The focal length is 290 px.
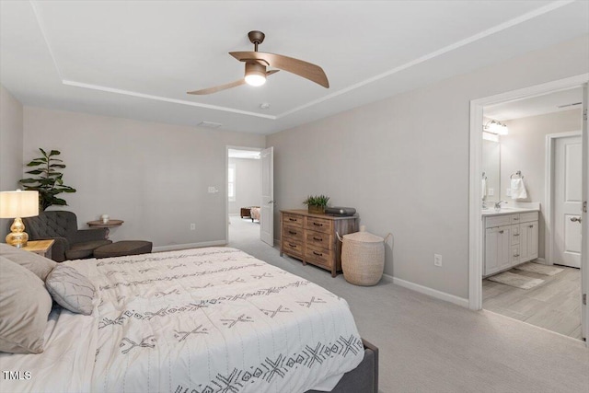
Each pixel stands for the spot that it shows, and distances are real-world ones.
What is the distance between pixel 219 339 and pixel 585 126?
309cm

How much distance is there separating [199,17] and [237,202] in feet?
32.0

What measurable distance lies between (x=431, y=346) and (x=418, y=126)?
2355mm

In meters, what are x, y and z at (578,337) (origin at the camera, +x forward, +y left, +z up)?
(2.32, -2.31, -1.14)

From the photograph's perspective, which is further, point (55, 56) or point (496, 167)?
point (496, 167)

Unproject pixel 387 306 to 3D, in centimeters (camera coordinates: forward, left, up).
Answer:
(297, -97, -114)

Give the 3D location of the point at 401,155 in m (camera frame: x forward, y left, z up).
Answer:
(3.59, -1.35, 0.52)

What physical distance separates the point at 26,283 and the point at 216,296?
0.83 metres

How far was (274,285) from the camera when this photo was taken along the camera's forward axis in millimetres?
1779

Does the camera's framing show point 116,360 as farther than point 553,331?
No

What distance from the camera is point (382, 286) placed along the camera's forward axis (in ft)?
11.7

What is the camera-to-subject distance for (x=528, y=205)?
4.62 m

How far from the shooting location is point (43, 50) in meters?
2.53

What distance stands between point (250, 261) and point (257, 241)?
4145mm

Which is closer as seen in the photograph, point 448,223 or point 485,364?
point 485,364

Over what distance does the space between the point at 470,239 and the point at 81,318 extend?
3.20 m

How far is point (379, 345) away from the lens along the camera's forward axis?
7.32 ft

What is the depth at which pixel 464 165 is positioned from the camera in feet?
9.70

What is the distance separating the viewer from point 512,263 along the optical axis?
13.3ft

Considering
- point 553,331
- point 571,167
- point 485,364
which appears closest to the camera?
point 485,364

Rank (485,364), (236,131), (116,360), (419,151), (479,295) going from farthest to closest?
1. (236,131)
2. (419,151)
3. (479,295)
4. (485,364)
5. (116,360)

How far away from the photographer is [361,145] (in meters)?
4.15

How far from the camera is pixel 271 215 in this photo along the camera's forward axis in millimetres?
6082
